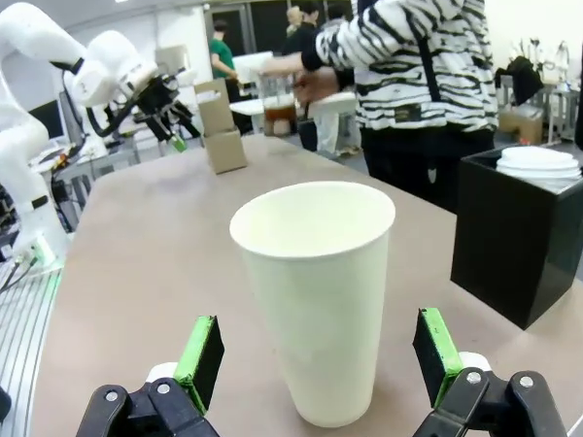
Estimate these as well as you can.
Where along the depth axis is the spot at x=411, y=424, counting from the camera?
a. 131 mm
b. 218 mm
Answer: b. 218 mm
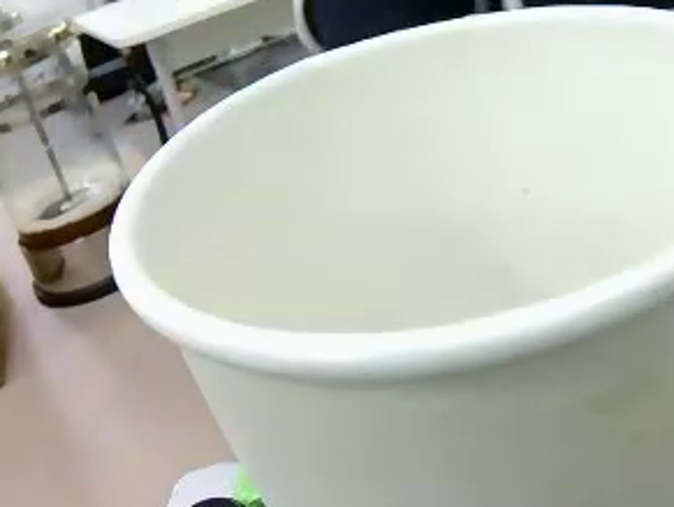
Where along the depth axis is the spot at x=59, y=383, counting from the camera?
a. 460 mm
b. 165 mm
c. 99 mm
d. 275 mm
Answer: a. 460 mm
